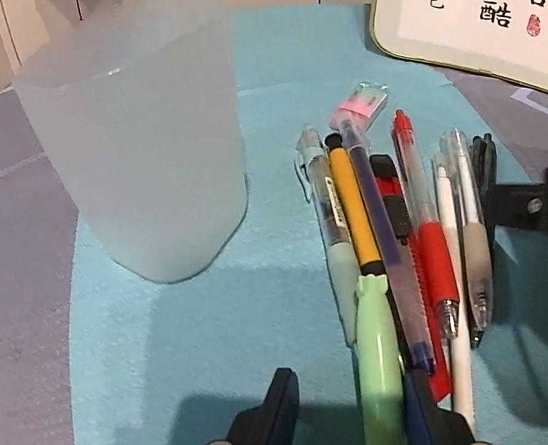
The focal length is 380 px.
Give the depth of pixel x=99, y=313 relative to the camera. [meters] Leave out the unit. 0.145
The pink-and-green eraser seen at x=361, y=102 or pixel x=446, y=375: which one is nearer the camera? pixel x=446, y=375
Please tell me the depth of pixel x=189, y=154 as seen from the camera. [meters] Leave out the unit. 0.116
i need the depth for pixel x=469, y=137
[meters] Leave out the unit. 0.204
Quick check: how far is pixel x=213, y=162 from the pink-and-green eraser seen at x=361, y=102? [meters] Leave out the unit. 0.118
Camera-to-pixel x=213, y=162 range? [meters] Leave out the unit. 0.129
